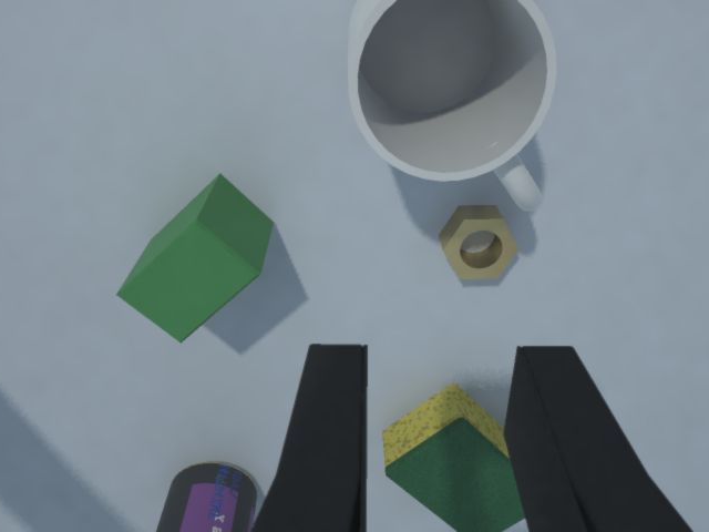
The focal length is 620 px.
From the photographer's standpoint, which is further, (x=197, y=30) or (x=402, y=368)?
(x=402, y=368)

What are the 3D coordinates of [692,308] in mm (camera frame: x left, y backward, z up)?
(-186, -332, -23)

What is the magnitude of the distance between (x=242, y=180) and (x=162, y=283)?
2.56 inches

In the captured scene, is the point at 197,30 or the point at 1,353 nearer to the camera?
the point at 197,30

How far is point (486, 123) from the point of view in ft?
0.766

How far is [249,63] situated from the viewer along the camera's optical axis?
0.269m

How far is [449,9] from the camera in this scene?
25.5 cm

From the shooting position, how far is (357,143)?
28.6 centimetres

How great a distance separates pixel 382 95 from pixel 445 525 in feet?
0.952

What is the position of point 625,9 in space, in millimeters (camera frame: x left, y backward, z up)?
(-115, -259, 109)

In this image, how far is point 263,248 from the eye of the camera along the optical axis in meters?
0.275

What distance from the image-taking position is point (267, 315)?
0.331 metres

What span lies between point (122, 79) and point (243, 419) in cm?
19.7

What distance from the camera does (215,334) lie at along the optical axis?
336 millimetres

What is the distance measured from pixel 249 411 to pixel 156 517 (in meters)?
0.109

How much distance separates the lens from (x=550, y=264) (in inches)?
12.51

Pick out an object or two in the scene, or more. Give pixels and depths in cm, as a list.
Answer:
- mug (452, 87): 27.0 cm
- nut (485, 257): 30.6 cm
- sponge (454, 462): 33.7 cm
- block (199, 259): 25.3 cm

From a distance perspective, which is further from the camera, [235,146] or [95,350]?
[95,350]
